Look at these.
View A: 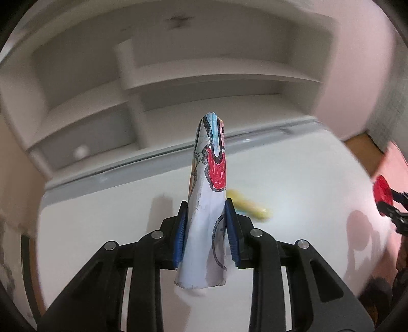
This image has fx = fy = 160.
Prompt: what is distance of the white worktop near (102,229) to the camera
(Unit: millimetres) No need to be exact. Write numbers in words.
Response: One hundred seventy-five millimetres

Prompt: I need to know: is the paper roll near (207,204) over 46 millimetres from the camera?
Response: Yes

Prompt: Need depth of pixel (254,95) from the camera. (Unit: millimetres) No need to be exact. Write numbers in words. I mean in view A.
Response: Four hundred thirty-six millimetres

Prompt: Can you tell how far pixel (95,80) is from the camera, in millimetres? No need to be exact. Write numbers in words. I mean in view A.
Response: Two hundred forty millimetres

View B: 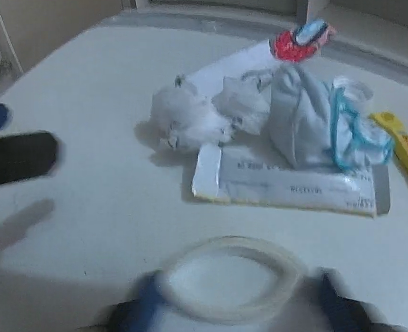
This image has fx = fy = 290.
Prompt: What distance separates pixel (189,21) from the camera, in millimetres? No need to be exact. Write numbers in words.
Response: Three hundred seventeen millimetres

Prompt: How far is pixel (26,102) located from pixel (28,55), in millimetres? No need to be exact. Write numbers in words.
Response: One thousand one hundred twenty-eight millimetres

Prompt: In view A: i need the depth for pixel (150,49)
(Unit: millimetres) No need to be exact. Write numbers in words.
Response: Two hundred forty-six millimetres

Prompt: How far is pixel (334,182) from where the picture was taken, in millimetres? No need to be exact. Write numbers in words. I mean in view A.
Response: Two hundred thirty-six millimetres

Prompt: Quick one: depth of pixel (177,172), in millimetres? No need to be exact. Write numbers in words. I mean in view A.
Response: Two hundred forty-four millimetres

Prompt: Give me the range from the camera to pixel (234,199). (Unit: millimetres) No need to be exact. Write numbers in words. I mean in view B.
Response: One hundred forty-three millimetres

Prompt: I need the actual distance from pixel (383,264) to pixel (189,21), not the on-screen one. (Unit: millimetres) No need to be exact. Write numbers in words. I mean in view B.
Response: Three hundred sixteen millimetres

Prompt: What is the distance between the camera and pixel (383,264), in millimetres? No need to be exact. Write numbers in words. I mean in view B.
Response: One hundred eleven millimetres

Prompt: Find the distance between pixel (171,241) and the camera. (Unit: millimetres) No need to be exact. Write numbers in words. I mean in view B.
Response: One hundred thirty-three millimetres

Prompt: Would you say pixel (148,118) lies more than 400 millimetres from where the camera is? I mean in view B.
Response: No

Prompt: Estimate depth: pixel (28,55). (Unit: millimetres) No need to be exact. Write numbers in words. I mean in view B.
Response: One thousand seventy-three millimetres

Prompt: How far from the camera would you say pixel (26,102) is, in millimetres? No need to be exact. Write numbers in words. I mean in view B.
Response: Two hundred forty-six millimetres

